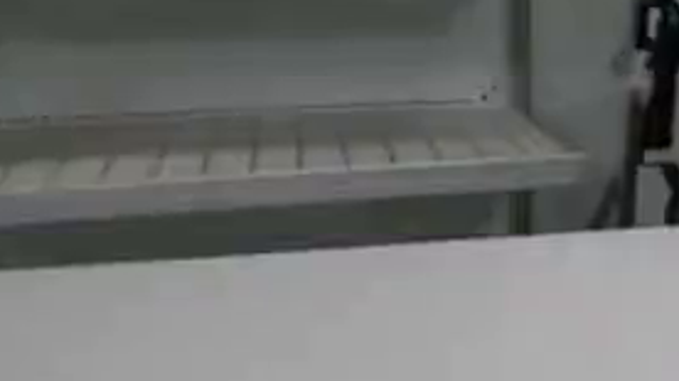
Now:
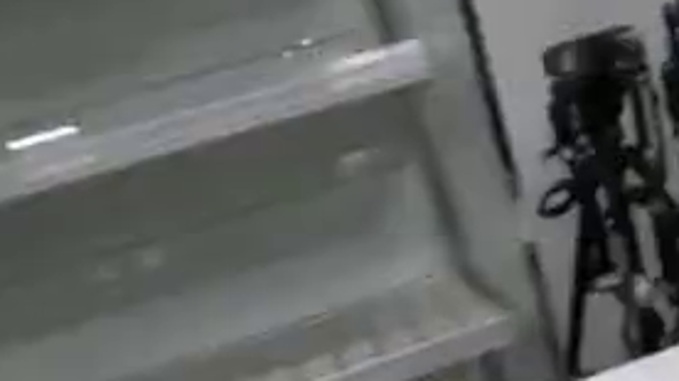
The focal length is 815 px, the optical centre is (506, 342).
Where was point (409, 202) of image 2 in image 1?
[485, 13]
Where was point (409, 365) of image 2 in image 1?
[466, 177]
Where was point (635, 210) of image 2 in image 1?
out of view
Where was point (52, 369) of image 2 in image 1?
[67, 80]
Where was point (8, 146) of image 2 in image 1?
out of view
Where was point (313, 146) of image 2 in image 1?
out of view
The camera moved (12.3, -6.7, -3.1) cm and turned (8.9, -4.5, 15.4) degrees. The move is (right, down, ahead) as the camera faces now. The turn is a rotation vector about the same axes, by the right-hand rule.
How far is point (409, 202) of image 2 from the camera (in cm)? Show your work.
Same point in image 1: (485, 13)
Lens distortion: small
With the camera's turn undone = (485, 13) rotated by (-8.9, 4.5, -15.4) degrees = (482, 160)
Shift in x = 482 − 409 = 73 px
Pixels from centre = 482 − 506 = -24 px
Depth = (focal length × move right − pixels from centre × move ahead) / shift = (815 × 12.3 − (-24) × (-3.1)) / 73 = (10024.5 − 74.4) / 73 = 9950.1 / 73 = 136.3 cm
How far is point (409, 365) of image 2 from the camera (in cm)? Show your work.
Same point in image 1: (466, 177)
Lens distortion: small
With the camera's turn undone = (466, 177) rotated by (-8.9, 4.5, -15.4) degrees = (505, 312)
Shift in x = 505 − 409 = 96 px
Pixels from centre = 505 − 506 = -1 px
Depth = (focal length × move right − pixels from centre × move ahead) / shift = (815 × 12.3 − (-1) × (-3.1)) / 96 = (10024.5 − 3.1) / 96 = 10021.4 / 96 = 104.4 cm
